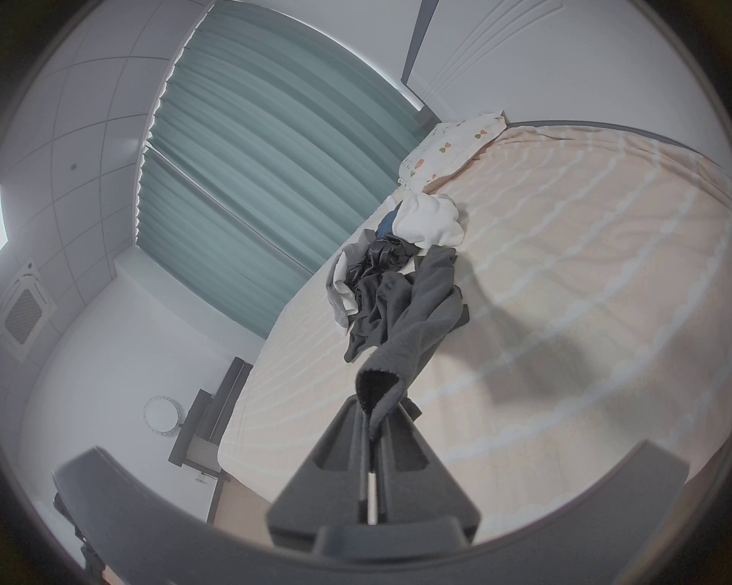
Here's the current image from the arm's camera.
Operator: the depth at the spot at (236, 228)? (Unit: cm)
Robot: 176.6 centimetres
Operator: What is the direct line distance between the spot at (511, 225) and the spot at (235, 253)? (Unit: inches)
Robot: 95.2 inches
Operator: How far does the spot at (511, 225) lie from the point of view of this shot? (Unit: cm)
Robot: 27.8 centimetres
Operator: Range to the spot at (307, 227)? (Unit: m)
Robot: 1.748 metres
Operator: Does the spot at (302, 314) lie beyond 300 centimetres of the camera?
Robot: No
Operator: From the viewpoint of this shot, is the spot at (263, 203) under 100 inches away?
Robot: Yes
